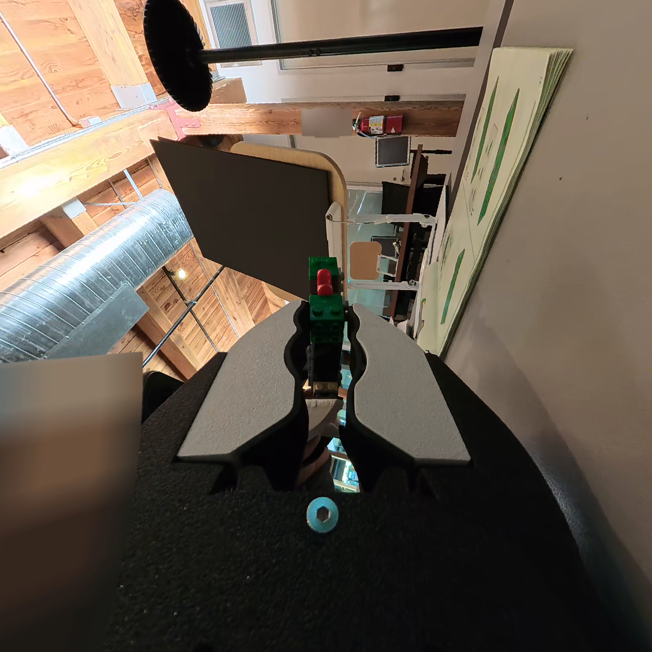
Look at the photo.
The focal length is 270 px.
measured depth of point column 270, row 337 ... 0.1 m.
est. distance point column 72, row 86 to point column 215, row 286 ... 2.4 m.
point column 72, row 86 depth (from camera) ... 2.2 m.
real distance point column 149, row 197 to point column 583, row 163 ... 2.7 m.
